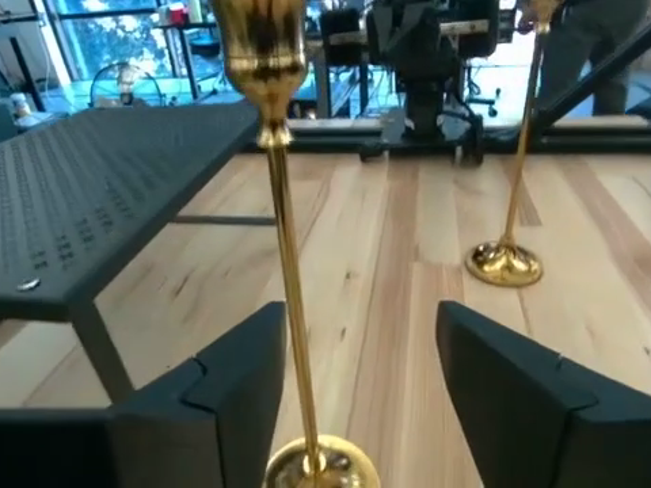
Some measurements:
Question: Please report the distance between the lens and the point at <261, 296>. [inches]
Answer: approximately 15.6 inches

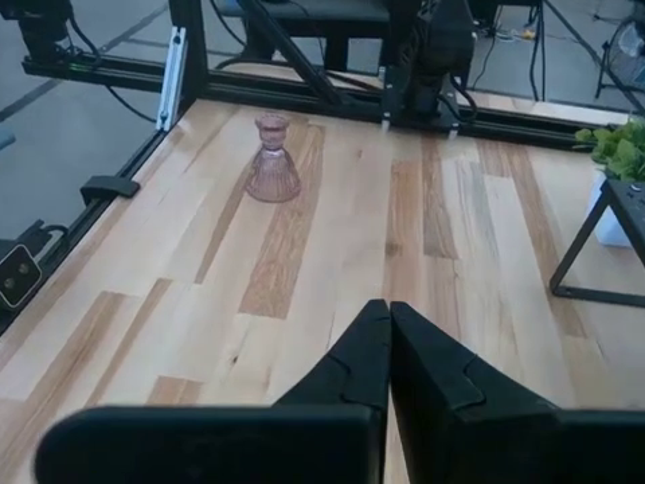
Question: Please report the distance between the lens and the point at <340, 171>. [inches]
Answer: approximately 23.0 inches

